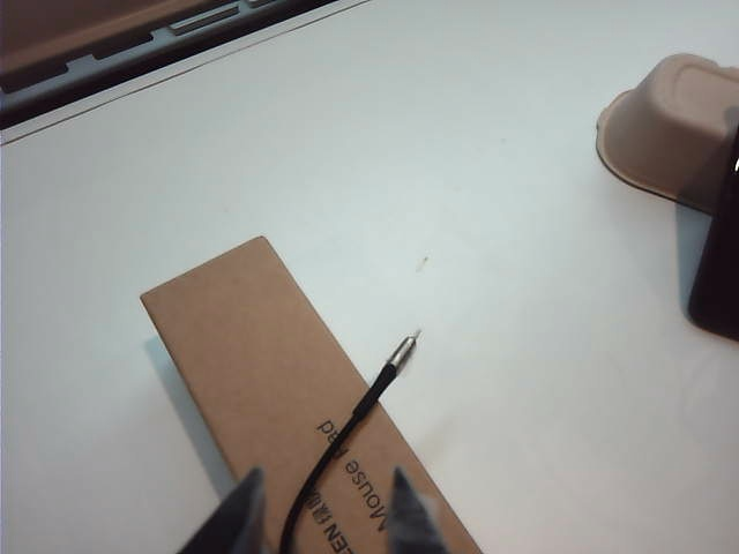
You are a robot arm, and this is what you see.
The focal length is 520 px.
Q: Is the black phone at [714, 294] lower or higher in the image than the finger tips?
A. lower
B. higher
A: B.
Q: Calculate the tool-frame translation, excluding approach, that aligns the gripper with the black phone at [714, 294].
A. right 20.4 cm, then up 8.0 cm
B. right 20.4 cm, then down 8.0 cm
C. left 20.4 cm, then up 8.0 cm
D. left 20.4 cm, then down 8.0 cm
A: B.
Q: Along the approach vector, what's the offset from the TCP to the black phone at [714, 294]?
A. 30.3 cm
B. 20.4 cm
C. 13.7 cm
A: B.
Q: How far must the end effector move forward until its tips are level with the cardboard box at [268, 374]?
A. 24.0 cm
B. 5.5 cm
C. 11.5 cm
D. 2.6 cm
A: C.
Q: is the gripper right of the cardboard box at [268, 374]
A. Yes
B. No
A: A.
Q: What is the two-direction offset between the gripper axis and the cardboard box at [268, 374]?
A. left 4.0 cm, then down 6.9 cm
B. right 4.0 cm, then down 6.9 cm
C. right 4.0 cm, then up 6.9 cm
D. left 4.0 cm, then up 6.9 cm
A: A.
